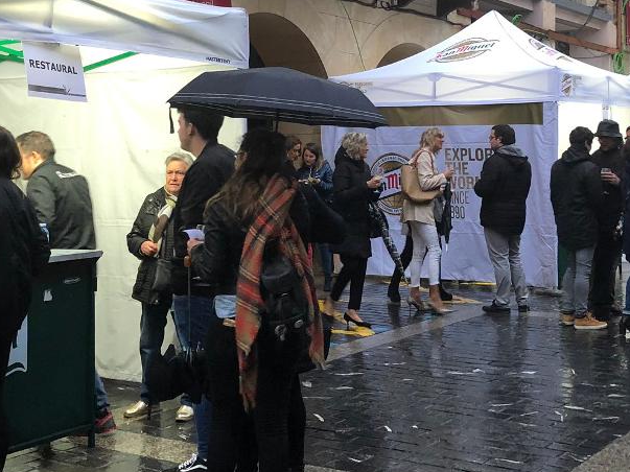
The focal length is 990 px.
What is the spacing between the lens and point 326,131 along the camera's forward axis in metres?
13.0

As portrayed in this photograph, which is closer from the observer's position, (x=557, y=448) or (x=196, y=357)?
(x=196, y=357)

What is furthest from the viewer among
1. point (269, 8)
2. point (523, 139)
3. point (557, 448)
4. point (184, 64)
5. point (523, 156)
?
point (269, 8)

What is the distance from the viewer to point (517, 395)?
683cm

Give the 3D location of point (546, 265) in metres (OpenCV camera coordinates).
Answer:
(2.78, 0.36, 11.73)

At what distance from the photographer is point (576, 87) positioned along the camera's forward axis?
11268mm

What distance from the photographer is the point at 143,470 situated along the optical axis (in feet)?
17.7

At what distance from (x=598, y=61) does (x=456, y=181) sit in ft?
43.0

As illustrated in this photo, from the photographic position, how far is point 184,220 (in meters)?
4.81

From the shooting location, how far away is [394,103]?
12236mm

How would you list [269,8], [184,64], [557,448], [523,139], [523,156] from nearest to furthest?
[557,448] → [184,64] → [523,156] → [523,139] → [269,8]

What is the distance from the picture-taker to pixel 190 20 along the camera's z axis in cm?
623

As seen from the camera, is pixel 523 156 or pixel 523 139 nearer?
pixel 523 156

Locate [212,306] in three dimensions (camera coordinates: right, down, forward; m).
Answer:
(-0.48, 0.33, 4.71)

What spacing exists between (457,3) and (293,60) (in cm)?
396

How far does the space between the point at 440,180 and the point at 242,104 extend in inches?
235

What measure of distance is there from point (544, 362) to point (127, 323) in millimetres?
3246

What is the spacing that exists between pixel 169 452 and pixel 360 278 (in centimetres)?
427

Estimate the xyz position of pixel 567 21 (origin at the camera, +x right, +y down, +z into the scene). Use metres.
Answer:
(5.84, -4.95, 22.30)

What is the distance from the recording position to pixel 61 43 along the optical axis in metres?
5.48

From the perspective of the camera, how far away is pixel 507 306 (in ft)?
33.7

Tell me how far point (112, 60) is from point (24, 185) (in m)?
1.16

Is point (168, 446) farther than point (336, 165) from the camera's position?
No
